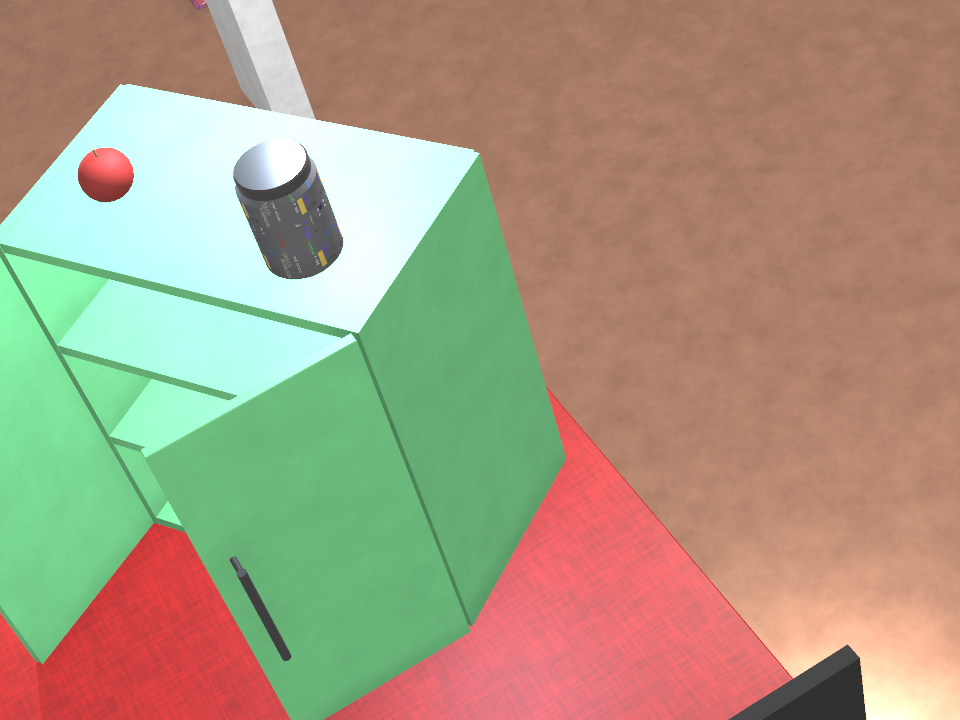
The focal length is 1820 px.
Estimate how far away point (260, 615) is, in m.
1.921
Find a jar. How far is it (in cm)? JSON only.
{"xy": [287, 209], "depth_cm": 179.3}
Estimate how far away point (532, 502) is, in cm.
226.6
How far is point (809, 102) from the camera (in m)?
3.588
